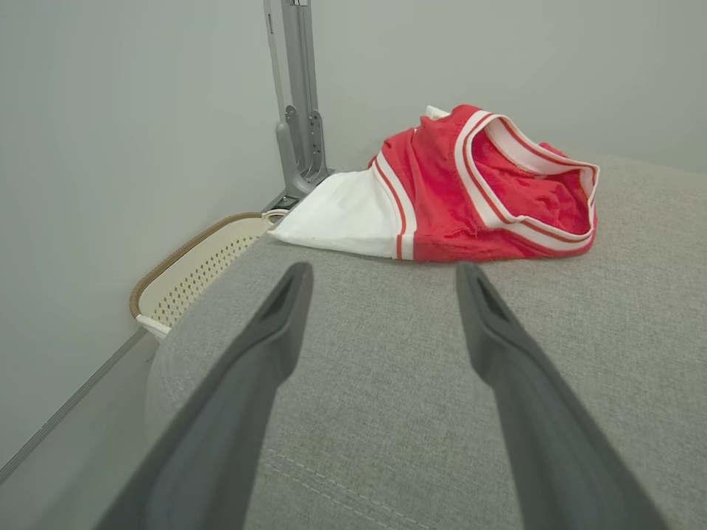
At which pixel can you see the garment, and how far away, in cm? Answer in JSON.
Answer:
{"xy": [476, 191], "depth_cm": 26.9}

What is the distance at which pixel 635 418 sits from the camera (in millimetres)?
190

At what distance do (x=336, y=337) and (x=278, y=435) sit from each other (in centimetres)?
6.7

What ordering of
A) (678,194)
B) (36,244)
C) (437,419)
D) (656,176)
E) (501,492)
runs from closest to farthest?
1. (501,492)
2. (437,419)
3. (678,194)
4. (656,176)
5. (36,244)

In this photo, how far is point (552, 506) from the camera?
0.053m

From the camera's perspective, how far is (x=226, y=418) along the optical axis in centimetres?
6.5

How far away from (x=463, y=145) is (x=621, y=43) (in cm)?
58.2

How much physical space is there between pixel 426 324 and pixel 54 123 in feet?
1.546

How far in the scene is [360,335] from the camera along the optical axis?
0.241 m

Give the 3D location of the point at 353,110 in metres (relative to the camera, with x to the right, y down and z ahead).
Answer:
(0.003, -0.394, 0.899)

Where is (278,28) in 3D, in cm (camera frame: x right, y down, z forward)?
(-16.0, -51.0, 75.7)

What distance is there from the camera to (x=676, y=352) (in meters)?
0.211

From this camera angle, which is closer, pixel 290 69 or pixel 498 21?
pixel 498 21

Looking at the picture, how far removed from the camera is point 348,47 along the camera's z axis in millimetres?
807

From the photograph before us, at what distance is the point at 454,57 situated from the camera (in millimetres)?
725

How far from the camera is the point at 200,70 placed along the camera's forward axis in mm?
589

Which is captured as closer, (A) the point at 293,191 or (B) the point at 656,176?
(B) the point at 656,176

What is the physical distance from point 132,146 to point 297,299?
54.5 cm
